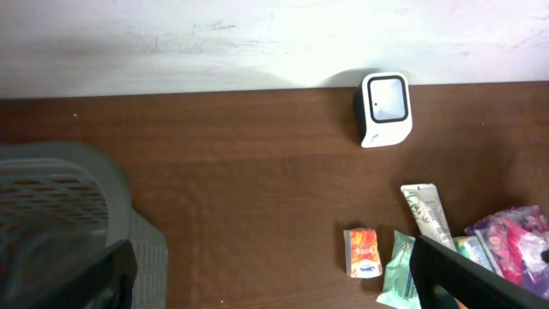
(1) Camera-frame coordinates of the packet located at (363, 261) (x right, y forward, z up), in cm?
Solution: [14.8, 46.0, -17.6]
